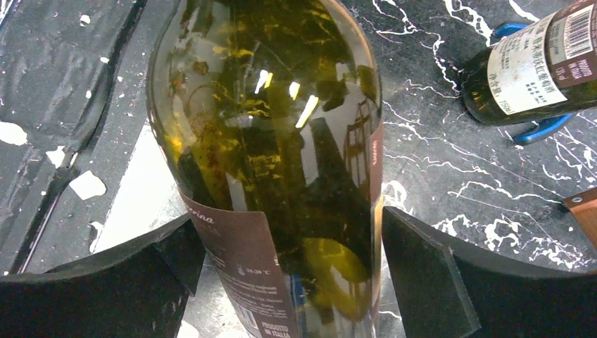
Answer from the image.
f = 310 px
Question: How far am I from the brown label at <235, 234>, measured at the fingertips? Report lengths in cm.
Answer: 6 cm

Question: Does the blue-handled plier at <541, 129> lie closer than 50 cm to the tips of the claw?
Answer: yep

Question: In the approach direction, what's the distance between the fingertips and the wine bottle at <529, 77>? Report lengths in cm.
Answer: 11 cm

